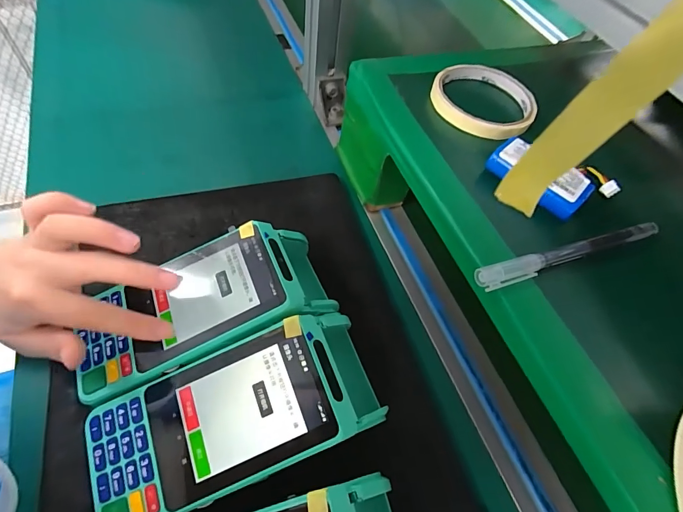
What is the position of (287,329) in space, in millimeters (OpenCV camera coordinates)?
(-32, 45, 227)

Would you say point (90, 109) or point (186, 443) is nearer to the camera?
point (186, 443)

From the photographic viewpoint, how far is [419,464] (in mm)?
262

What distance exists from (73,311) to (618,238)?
1.116 ft

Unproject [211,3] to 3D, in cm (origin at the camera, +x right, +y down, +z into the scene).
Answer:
(-19.9, -38.7, 57.4)

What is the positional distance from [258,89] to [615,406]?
1.518 feet

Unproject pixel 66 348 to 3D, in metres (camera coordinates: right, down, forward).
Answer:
(-0.156, 0.053, 0.213)

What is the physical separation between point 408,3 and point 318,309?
85.1 cm

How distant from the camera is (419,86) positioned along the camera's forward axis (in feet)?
1.118

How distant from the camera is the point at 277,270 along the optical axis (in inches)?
9.84

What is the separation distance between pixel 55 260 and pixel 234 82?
1.111ft

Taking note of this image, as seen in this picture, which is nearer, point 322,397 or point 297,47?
point 322,397

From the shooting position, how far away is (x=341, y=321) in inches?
10.25

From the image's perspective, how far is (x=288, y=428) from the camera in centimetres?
20.9

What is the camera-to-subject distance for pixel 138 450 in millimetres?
213

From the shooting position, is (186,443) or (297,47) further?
(297,47)

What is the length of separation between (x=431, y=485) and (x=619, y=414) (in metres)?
0.128

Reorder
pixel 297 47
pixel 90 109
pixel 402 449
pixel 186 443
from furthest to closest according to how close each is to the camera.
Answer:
pixel 297 47, pixel 90 109, pixel 402 449, pixel 186 443

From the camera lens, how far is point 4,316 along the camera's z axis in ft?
0.704

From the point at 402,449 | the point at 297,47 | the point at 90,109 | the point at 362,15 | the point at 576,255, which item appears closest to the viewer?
the point at 576,255

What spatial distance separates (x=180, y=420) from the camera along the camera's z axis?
0.218 m

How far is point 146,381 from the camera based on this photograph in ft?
0.749

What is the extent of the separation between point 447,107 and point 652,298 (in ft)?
0.694
